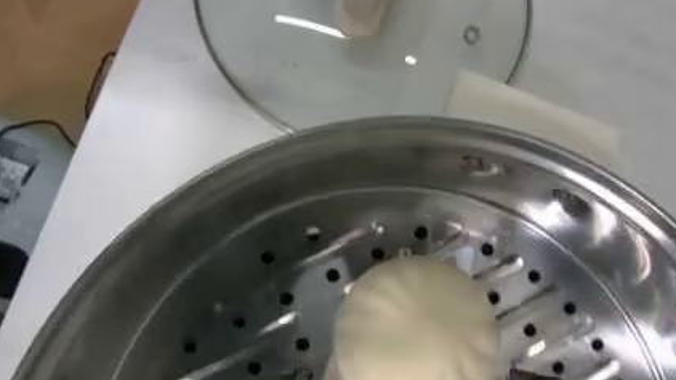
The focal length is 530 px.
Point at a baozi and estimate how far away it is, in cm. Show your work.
Position in the image: (412, 342)
Opposite edges: (335, 342), (497, 342)
Size in pixels = 497 - 335 = 162 px
Physical size ≈ 6.9 cm
Depth = focal length × physical size / size in pixels = 530 × 6.9 / 162 = 22.6 cm
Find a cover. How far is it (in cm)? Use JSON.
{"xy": [364, 23], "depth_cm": 40.5}
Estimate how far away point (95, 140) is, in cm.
40.1
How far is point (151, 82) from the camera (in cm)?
41.2
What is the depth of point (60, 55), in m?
1.09
